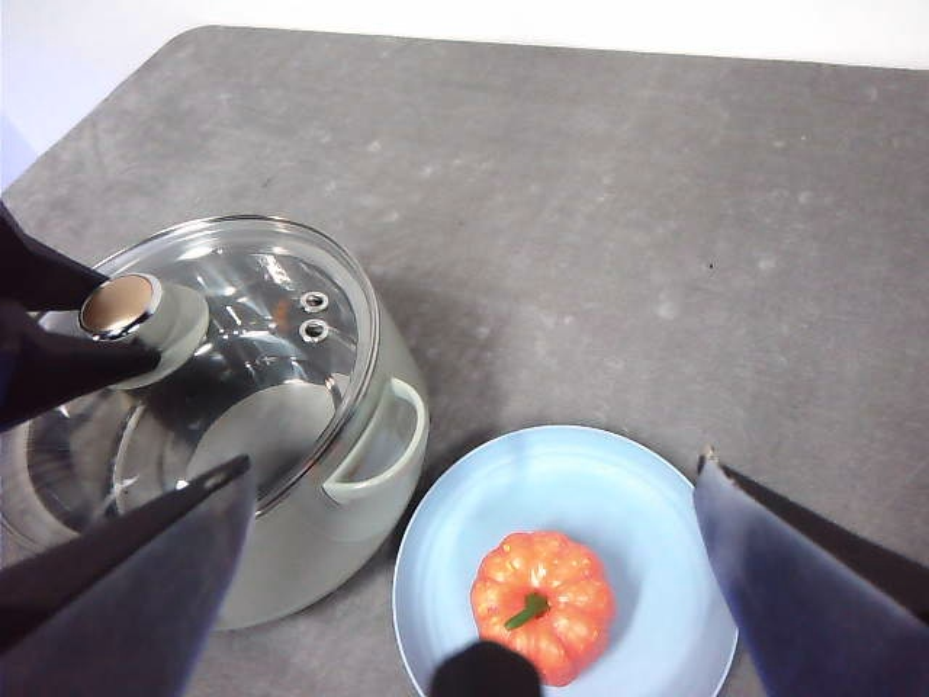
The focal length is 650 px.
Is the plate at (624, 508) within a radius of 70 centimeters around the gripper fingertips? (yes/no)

yes

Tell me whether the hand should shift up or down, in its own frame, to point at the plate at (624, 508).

down

